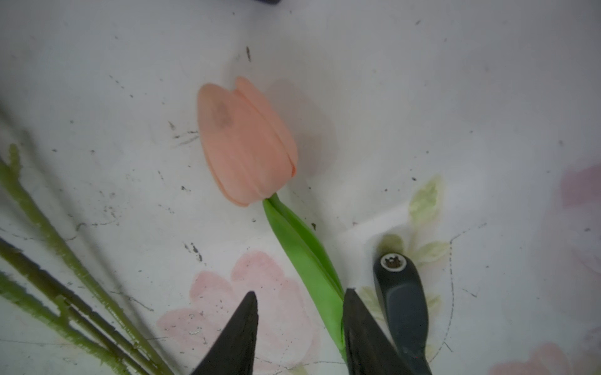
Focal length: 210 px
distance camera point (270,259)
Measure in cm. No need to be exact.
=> Around 13 cm.
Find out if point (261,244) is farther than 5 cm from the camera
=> Yes
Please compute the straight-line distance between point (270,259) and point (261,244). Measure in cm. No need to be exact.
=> 1 cm
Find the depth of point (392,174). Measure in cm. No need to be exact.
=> Estimated at 11 cm.
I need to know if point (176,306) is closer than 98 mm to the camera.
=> No
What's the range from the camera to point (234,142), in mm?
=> 73 mm or so.
